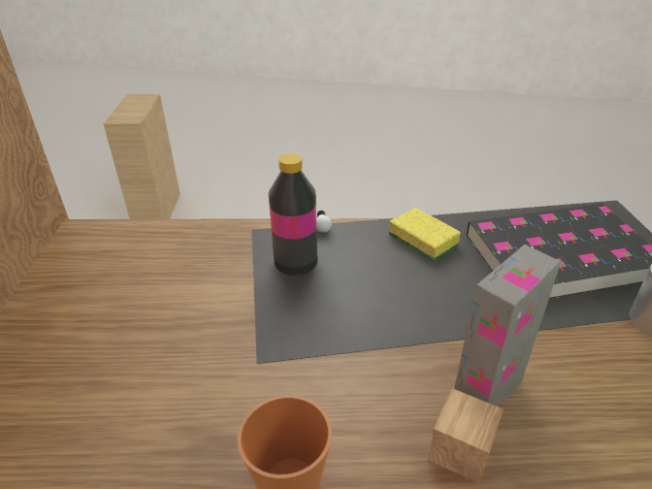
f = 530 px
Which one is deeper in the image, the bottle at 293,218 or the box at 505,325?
bottle

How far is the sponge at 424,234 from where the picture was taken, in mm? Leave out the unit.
792

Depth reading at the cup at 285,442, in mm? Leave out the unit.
520

